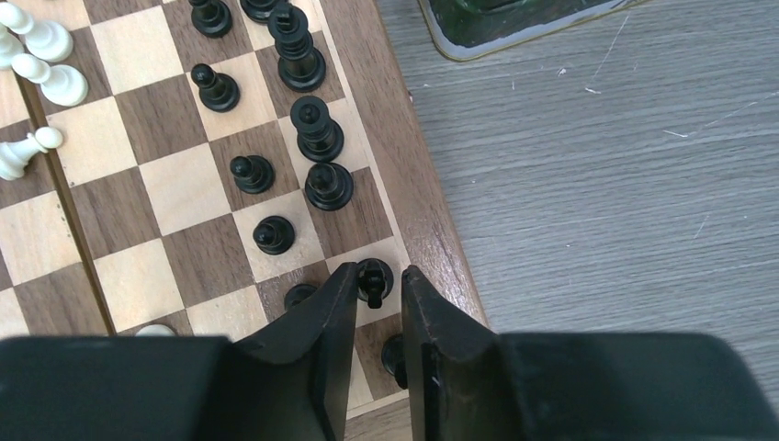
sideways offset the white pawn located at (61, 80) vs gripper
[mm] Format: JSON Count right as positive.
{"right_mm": -122}
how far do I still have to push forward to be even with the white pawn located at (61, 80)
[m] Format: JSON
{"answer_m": 0.059}
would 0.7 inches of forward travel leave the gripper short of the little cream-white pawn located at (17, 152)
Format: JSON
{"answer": true}
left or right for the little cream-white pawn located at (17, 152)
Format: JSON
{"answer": "left"}
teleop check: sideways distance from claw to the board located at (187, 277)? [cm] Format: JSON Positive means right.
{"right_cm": -7.6}
